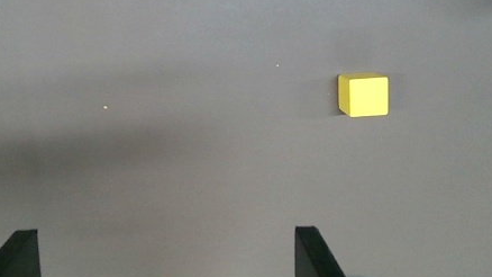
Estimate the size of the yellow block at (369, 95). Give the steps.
True size ≈ 6.2 cm
Endpoints: (338, 95), (388, 95)
Apparent size = 388 − 338 = 50 px
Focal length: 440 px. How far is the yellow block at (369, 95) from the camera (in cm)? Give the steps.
Depth = focal length × true size / apparent size = 440 × 6.2 / 50 = 54.6 cm
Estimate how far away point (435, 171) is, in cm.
61.8
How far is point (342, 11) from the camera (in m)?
0.588
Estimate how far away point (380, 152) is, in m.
0.616
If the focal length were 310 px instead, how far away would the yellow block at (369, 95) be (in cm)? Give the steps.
Depth = focal length × true size / apparent size = 310 × 6.2 / 50 = 38.4 cm
